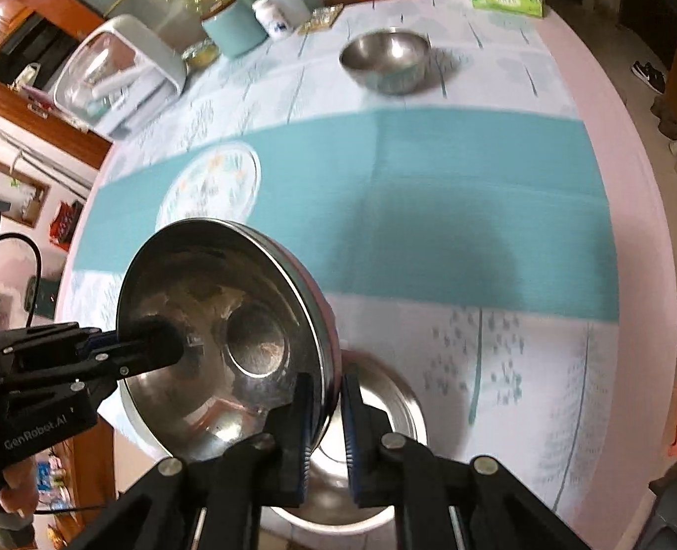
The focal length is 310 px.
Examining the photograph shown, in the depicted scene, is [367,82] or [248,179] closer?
[367,82]

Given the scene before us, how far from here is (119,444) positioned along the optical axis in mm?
1216

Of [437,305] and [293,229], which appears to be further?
[293,229]

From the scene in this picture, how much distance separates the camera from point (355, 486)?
0.062 m

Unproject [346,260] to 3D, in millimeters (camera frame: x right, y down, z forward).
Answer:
(7, -13, 282)

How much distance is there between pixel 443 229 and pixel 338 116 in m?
0.202

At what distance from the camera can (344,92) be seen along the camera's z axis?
1.163 feet

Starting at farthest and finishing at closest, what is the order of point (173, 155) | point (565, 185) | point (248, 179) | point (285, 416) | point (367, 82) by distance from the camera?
point (173, 155) → point (248, 179) → point (367, 82) → point (565, 185) → point (285, 416)

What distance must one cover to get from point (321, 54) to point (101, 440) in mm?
2033

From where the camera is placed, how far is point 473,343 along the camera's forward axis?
221 mm

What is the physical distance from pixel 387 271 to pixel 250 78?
0.454 meters

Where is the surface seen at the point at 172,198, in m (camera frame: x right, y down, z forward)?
(-0.259, -0.126, 0.419)

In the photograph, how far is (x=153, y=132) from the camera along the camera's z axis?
54.6 cm

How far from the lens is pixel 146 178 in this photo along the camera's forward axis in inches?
19.02

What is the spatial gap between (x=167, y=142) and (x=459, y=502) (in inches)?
26.12

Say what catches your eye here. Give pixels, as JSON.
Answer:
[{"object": "white pill bottle", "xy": [274, 18]}, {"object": "teal ceramic canister", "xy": [232, 30]}]

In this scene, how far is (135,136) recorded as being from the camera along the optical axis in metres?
0.590

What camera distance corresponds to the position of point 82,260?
52.2 cm
